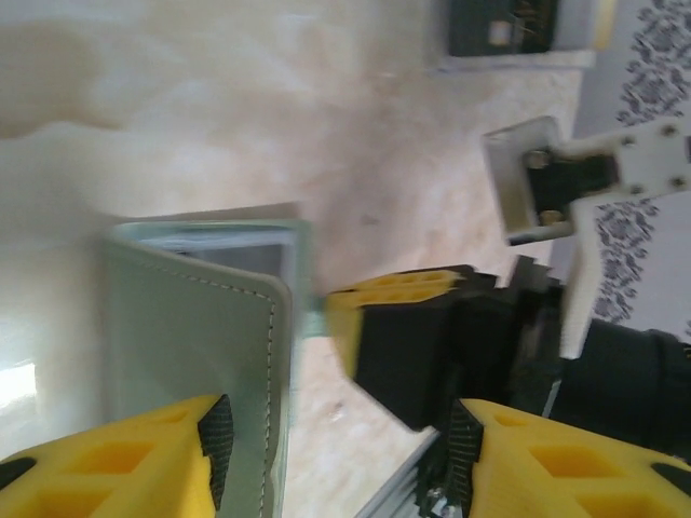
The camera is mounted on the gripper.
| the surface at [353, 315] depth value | 17.4 centimeters. |
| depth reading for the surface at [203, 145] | 14.8 centimeters. |
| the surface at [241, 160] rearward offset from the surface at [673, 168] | 3.5 centimeters. |
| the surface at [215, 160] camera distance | 15.3 centimeters. |
